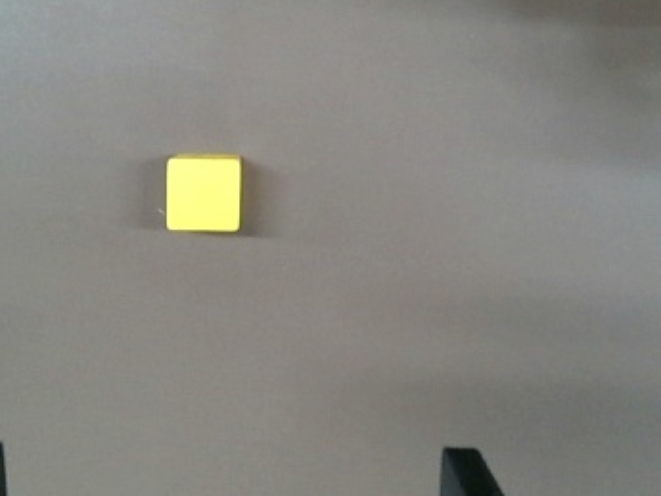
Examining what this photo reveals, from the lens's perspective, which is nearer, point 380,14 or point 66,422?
point 380,14

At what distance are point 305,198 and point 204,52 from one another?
0.427 ft

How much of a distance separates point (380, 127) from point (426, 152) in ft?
0.13

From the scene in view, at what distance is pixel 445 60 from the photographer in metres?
0.54

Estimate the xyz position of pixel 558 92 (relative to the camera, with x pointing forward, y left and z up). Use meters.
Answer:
(0.550, -0.167, 0.115)

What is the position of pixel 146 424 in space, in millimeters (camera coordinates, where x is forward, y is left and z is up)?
(574, 142, -136)

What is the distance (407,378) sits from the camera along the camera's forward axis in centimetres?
58.1

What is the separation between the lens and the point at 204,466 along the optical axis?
0.58 metres

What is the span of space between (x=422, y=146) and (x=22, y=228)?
12.00 inches

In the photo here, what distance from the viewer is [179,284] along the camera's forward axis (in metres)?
0.56

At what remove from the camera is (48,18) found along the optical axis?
51.4 cm

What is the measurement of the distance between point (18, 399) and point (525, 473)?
398 millimetres

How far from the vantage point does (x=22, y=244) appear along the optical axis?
543mm

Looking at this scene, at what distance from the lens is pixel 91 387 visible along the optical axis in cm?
56.6

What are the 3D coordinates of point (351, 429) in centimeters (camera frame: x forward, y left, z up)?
(58.6, -1.5, -14.0)

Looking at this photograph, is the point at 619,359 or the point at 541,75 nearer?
the point at 541,75

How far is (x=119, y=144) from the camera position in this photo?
0.53m

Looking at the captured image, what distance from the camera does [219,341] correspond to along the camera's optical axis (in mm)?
566

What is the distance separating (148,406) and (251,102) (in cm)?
24.6

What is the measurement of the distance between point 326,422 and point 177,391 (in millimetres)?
117
